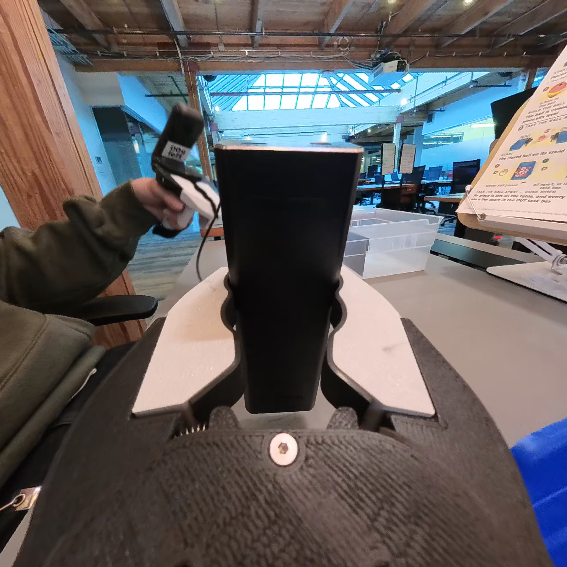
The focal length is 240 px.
**Question:** distance from camera to the USB hub at x=285, y=276?
**Answer:** 10.0 cm

**Question:** how far is it the USB hub at x=285, y=276 to the printed instruction sheet at x=527, y=172
**Answer:** 46.1 cm

**Question:** how far between point x=250, y=143 and point x=144, y=309
**Answer:** 43.0 cm

**Question:** Nearer to camera: point x=177, y=256, or the printed instruction sheet at x=527, y=172?
**Answer:** The printed instruction sheet at x=527, y=172

**Question:** Point x=250, y=143 is how far from the camera?
**Answer:** 8.0 cm

**Question:** Does point x=287, y=446 fall at a range of less than 10 cm from the camera?
**Answer:** Yes

**Question:** Let me know whether point x=47, y=371 is farther from the camera than 46 cm.
**Answer:** No

